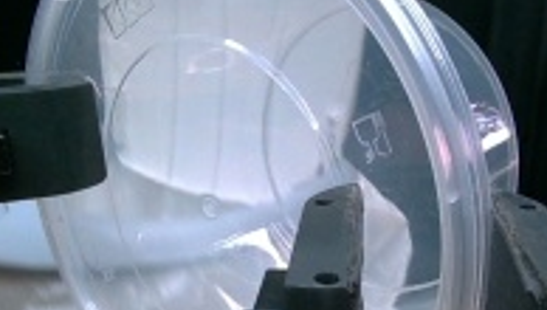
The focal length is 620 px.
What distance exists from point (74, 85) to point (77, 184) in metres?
0.021

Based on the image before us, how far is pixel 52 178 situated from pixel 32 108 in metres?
0.015

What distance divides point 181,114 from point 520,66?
80.90 inches

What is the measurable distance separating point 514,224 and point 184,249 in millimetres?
106

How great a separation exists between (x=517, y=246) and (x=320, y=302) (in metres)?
0.031

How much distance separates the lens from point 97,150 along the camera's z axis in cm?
14.6

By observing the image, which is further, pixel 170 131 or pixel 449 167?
pixel 170 131

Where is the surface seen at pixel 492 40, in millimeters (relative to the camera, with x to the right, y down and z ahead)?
(746, -391, 2051)

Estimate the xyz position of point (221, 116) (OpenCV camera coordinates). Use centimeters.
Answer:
(-1.3, -0.9, 16.1)

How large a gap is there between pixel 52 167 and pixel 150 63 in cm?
3.4

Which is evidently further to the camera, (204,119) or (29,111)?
(204,119)

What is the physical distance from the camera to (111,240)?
0.175 meters

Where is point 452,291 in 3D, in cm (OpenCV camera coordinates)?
(2.8, 2.1, 9.1)

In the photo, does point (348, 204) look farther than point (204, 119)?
No

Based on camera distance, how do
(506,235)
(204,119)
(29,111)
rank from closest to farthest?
(506,235), (29,111), (204,119)

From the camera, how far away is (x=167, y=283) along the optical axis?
0.569ft

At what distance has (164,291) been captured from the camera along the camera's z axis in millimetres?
173

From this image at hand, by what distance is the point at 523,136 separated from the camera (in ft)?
6.625

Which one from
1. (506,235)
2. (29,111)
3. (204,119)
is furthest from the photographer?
(204,119)

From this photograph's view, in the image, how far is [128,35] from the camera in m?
0.150

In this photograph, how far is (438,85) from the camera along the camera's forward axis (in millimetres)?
90

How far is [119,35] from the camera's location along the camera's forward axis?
15.1cm

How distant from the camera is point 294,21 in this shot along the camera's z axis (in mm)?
137
